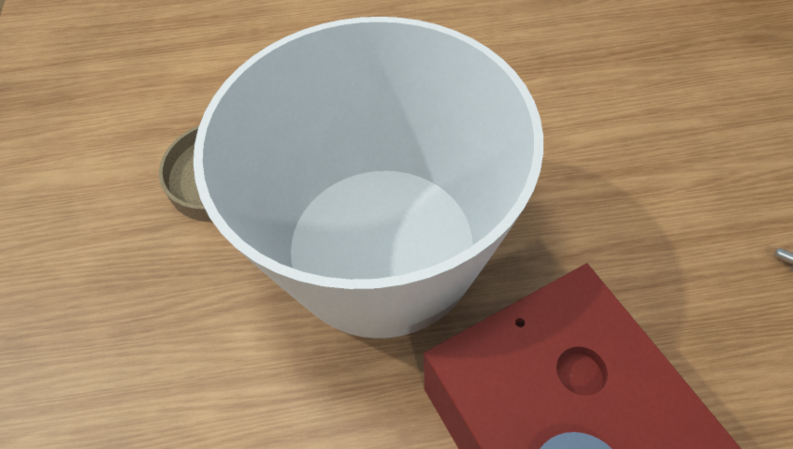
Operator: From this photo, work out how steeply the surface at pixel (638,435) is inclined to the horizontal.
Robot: 0 deg
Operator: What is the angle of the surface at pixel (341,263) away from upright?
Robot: 90 deg
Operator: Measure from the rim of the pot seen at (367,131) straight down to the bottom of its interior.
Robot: 3.7 in
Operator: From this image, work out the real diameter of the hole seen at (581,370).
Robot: 0.8 in
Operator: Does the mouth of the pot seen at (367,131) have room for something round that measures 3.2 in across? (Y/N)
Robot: Y
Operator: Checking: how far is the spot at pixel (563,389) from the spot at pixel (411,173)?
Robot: 6.3 in
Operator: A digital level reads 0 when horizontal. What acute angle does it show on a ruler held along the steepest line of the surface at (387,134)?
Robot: 78 deg
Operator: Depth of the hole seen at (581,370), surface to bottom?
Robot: 0.3 in
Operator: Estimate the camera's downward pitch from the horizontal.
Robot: 58 deg
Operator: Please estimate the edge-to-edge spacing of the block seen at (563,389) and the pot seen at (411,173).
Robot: 0.6 in
